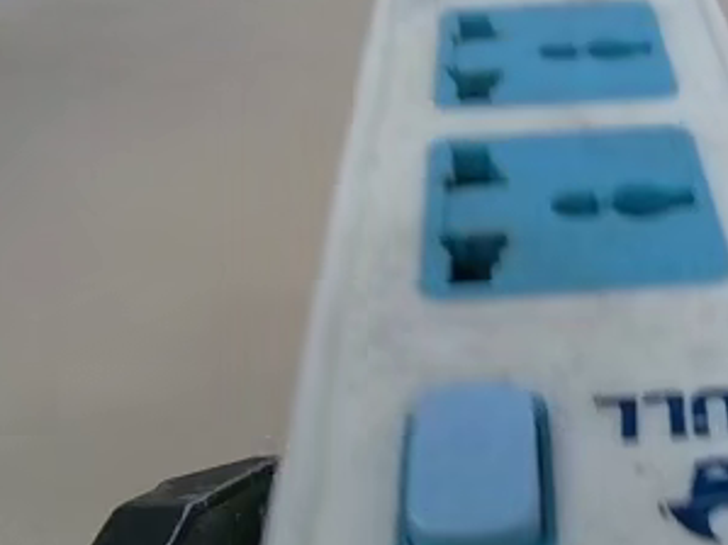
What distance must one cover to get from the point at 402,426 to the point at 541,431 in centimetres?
1.2

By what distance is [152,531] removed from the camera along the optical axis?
76 millimetres

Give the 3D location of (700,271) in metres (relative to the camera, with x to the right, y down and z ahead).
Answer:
(0.034, 0.000, 0.094)

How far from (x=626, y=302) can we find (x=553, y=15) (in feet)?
0.219

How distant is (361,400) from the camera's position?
86 millimetres

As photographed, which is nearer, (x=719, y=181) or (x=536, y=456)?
(x=536, y=456)

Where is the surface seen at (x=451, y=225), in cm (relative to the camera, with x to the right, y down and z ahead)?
(1.0, -0.5, 10.7)

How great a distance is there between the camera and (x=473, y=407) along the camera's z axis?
0.080 metres

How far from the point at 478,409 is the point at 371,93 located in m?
0.065

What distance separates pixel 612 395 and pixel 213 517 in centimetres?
3.6

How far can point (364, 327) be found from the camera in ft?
0.312

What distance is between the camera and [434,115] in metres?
0.126

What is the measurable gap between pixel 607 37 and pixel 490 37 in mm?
18

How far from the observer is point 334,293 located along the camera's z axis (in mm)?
101

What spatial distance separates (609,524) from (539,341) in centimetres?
2.2

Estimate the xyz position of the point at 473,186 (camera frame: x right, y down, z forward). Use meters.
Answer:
(0.014, -0.010, 0.120)

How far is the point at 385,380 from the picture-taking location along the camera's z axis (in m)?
0.088

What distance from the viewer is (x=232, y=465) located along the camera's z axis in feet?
0.304

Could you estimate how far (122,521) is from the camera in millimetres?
77
